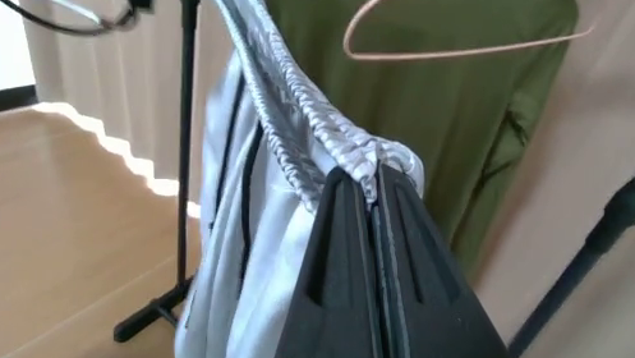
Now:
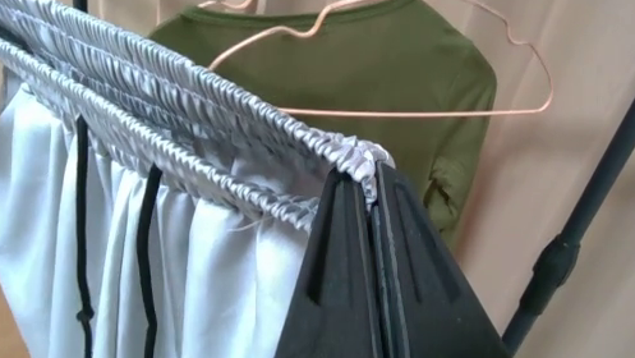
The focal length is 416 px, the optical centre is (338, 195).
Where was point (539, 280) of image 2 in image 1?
[609, 220]
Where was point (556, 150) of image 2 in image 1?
out of view
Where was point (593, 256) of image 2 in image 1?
out of view
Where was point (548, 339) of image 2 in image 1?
[608, 295]
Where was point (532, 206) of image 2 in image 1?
[609, 159]
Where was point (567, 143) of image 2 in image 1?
out of view
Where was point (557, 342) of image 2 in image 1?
[617, 298]
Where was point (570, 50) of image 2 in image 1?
out of view
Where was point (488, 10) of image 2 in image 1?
out of view
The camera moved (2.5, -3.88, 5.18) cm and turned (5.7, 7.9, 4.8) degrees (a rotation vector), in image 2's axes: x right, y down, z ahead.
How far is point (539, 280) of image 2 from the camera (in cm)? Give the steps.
Same point in image 1: (609, 220)
Lens distortion: small
Corrected for the turn = (609, 220) rotated by (-5.7, -7.9, -4.8) degrees = (538, 239)
Shift in y = 239 − 280 = -41 px
Pixels from centre = 239 − 195 = 44 px
Depth = (focal length × move down − pixels from centre × move ahead) ÷ shift = (416 × (-3.88) − 44 × 5.18) ÷ (-41) = (-1614.08 − 227.92) ÷ (-41) = -1842 ÷ (-41) = 44.9 cm
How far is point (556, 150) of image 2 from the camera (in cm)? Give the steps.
Same point in image 1: out of view, so can't triangulate
Depth ≈ 61.7 cm
